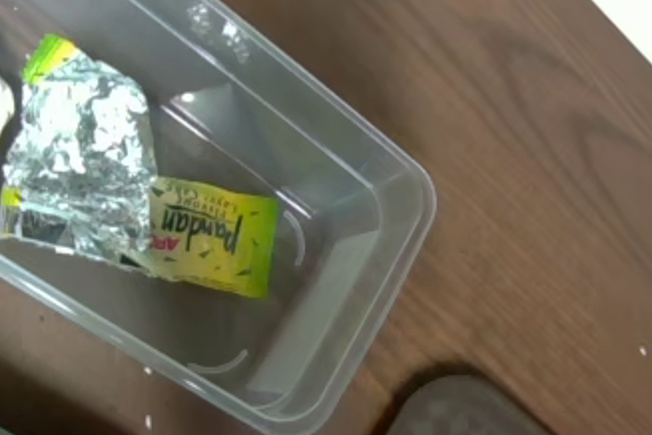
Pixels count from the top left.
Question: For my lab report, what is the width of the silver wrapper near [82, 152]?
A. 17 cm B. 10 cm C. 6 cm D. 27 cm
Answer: C

